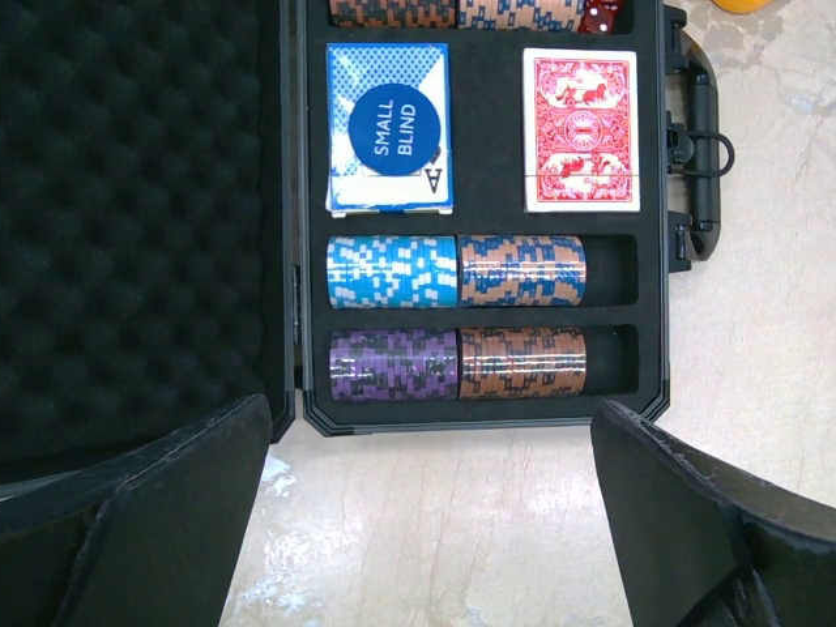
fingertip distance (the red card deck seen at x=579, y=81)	23.9 centimeters
